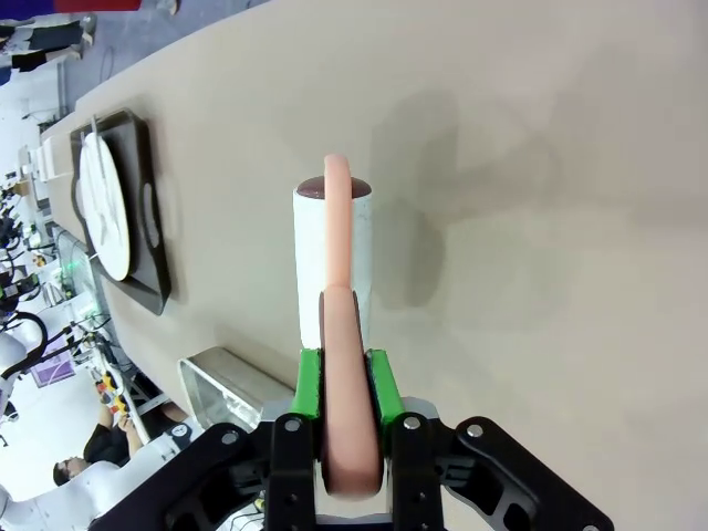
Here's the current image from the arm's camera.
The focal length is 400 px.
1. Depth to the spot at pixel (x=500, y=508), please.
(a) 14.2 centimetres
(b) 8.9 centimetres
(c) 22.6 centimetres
(b)
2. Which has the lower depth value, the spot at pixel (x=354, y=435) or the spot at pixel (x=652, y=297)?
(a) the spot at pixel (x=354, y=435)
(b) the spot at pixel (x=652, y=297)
(a)
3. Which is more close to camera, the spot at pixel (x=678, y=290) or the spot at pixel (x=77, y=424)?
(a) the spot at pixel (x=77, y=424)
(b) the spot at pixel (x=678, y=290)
(b)
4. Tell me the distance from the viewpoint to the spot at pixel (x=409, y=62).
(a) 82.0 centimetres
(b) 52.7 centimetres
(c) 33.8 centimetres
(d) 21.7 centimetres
(d)
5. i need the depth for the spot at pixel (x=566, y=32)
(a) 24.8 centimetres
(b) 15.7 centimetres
(b)
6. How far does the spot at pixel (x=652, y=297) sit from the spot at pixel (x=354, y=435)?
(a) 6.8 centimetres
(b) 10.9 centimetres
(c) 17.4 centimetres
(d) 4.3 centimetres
(c)
